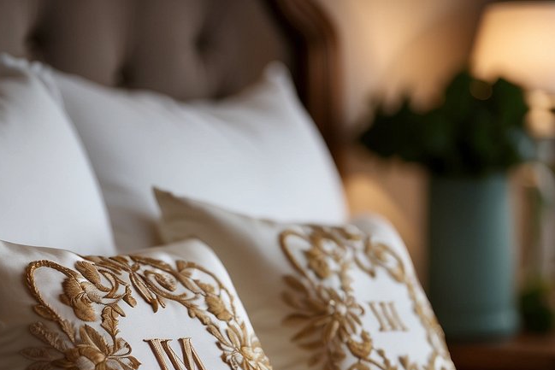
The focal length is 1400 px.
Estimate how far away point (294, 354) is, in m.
1.468
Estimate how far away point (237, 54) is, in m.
2.055
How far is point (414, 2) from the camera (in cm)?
257.0
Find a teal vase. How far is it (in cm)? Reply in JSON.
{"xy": [472, 256], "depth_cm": 229.1}
